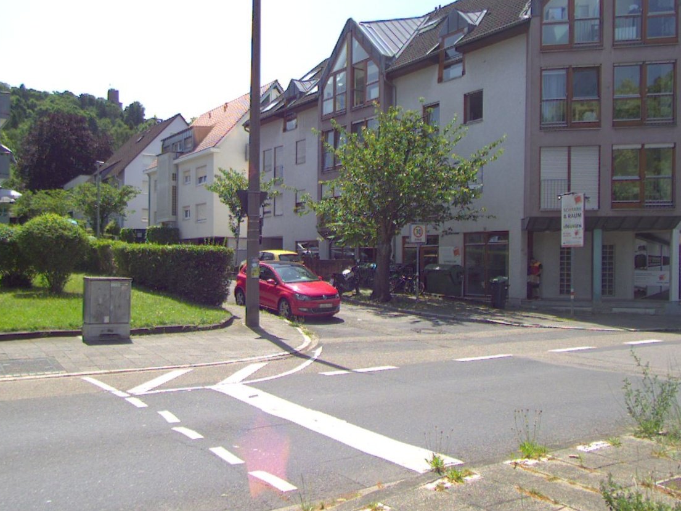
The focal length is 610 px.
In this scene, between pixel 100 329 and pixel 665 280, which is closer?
pixel 100 329

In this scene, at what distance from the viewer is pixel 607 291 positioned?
82.1 feet

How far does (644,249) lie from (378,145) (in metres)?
11.3

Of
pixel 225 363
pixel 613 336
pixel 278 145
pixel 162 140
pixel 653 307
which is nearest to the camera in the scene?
pixel 225 363

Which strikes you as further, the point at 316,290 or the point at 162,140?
the point at 162,140

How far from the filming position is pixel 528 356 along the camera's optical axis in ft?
36.4

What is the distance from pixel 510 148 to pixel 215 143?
83.9ft

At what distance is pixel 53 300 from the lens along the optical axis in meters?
13.6

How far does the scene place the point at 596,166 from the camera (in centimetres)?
2314

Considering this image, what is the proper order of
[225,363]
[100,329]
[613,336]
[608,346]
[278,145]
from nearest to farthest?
[225,363], [100,329], [608,346], [613,336], [278,145]

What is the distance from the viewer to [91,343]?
10.4 meters

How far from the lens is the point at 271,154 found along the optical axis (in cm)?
3740

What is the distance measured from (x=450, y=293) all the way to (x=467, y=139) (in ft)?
22.2

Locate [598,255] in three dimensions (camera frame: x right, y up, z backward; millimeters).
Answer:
(9950, -8, -25276)

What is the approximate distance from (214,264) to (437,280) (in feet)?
35.9

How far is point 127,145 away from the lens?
66.3 metres

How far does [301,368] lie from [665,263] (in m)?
19.4

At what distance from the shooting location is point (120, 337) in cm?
1121

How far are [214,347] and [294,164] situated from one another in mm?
25581

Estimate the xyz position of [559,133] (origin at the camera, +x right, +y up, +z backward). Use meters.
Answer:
(7.79, 4.22, -23.21)

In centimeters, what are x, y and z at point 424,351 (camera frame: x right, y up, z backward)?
(154, -172, -1162)

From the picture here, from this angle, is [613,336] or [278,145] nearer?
[613,336]

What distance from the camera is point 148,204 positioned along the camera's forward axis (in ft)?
176
